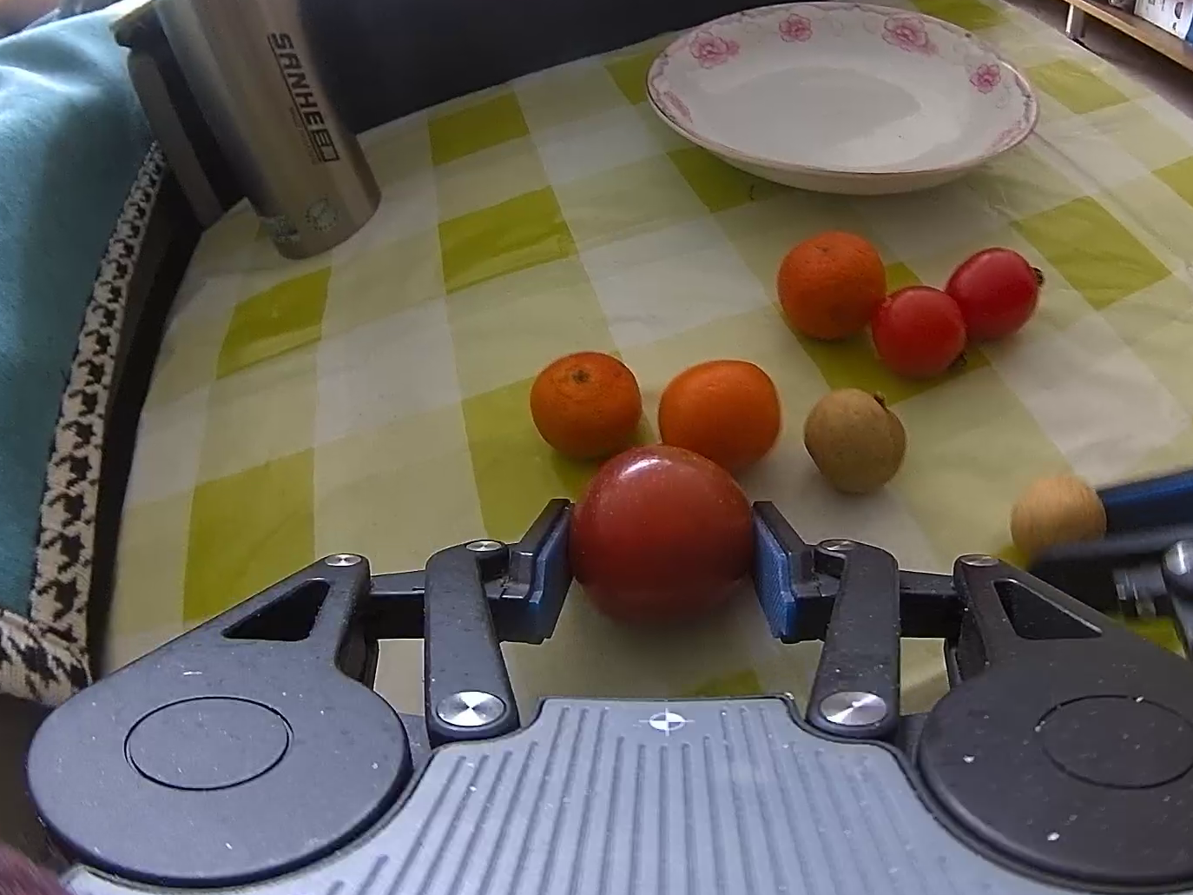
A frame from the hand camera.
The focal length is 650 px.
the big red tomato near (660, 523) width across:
37mm
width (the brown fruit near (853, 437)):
24mm
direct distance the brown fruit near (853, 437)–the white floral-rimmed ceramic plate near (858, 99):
211mm
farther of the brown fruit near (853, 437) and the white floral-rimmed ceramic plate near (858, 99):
The white floral-rimmed ceramic plate
